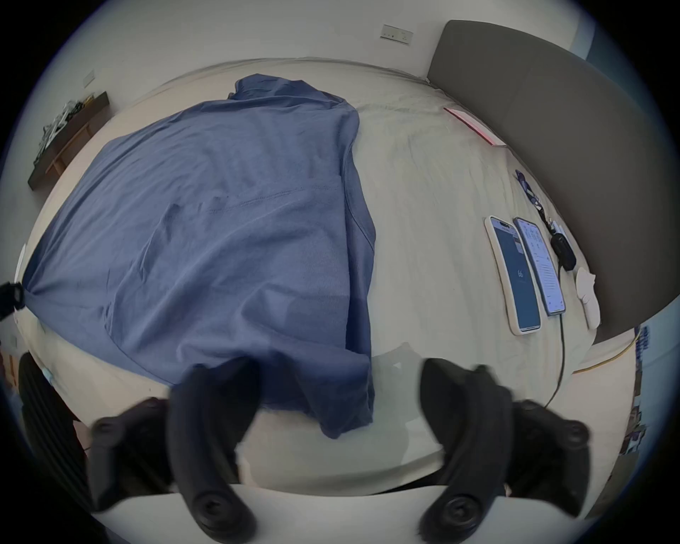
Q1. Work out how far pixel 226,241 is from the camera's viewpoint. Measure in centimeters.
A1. 19.0

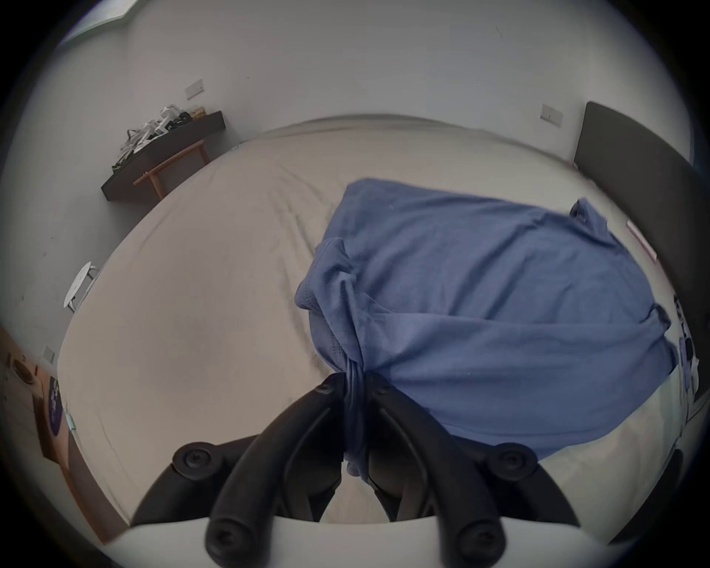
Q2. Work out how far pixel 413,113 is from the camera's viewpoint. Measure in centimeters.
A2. 83.6

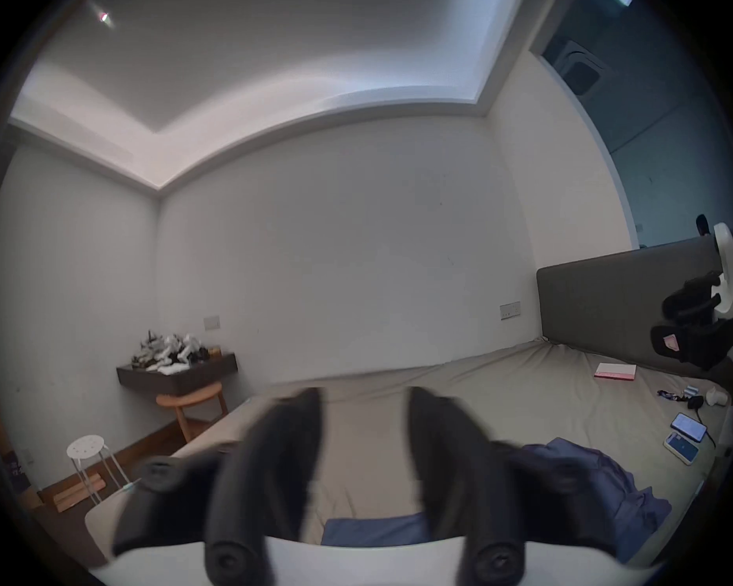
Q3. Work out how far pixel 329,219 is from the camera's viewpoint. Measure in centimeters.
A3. 141.5

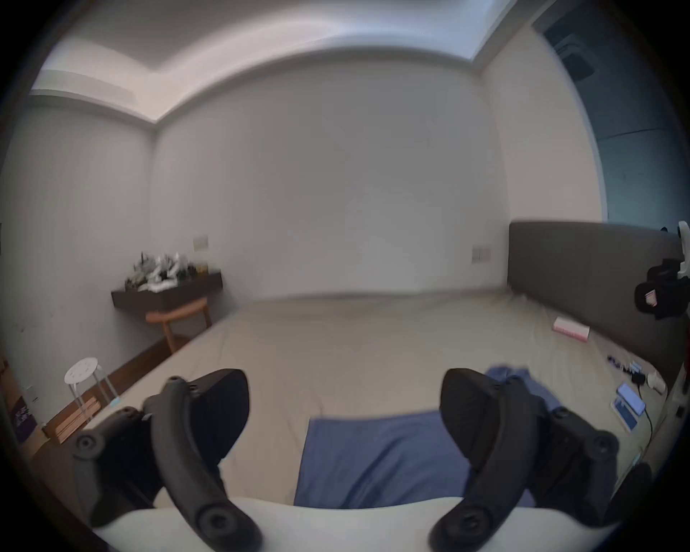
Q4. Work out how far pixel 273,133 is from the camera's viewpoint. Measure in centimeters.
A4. 119.3

